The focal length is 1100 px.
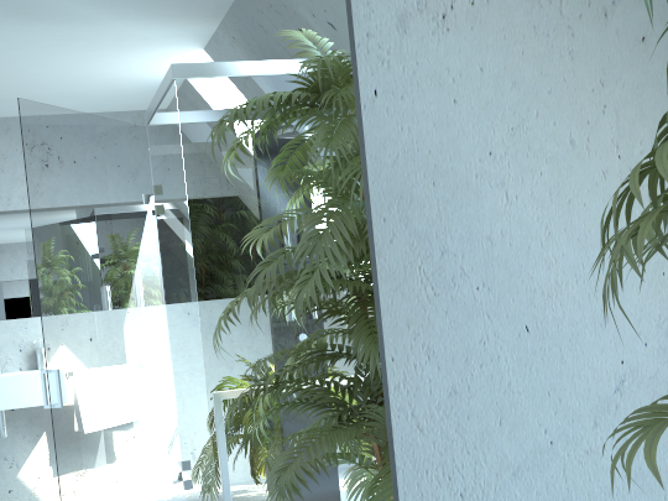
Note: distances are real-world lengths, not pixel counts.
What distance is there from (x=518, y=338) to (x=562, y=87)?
0.49 metres

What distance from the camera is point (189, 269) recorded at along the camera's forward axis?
195 cm

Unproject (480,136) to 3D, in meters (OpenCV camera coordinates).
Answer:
(0.28, -0.21, 2.09)

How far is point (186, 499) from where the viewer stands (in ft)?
6.29

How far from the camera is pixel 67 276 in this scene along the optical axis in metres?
1.89

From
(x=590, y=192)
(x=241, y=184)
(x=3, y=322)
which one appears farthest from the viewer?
(x=590, y=192)

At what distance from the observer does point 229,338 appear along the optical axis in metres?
1.96

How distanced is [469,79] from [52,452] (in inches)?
40.2

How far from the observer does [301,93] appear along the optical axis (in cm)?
202

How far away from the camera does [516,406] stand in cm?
208

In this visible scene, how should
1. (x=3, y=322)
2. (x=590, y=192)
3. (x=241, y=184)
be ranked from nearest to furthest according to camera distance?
(x=3, y=322) < (x=241, y=184) < (x=590, y=192)

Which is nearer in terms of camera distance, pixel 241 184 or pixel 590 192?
pixel 241 184

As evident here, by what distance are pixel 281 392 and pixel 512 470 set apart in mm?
475

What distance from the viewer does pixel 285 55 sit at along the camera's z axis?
202 cm

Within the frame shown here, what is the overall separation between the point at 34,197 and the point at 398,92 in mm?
686

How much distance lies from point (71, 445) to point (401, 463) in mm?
598

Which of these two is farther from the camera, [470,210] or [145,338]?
[470,210]

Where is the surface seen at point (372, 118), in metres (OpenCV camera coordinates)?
(0.07, -0.24, 2.04)

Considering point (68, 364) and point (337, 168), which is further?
point (337, 168)

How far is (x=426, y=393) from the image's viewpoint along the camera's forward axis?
2.03m

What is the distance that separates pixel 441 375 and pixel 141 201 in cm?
63

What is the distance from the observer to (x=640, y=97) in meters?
2.19

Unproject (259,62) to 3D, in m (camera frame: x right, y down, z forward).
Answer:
(-0.13, -0.34, 2.00)
